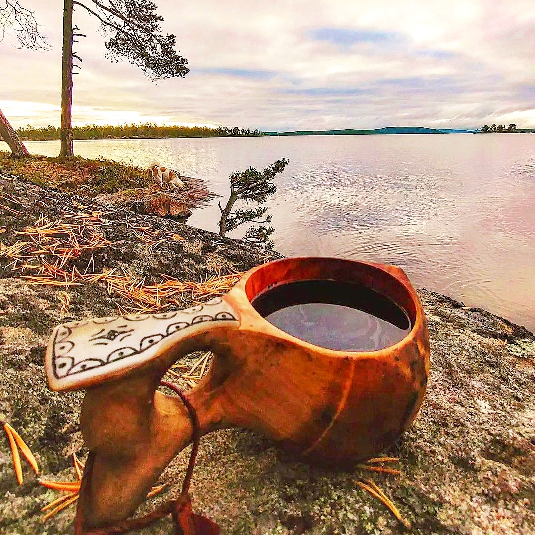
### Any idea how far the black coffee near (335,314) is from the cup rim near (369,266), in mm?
about 32 mm

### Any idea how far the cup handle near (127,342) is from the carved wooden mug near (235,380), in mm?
about 49 mm

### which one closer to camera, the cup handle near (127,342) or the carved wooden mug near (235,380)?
the cup handle

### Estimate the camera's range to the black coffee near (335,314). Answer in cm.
about 20.5 cm

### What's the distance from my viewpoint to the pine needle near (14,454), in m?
about 0.175 m

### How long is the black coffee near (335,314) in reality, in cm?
about 7.6 cm

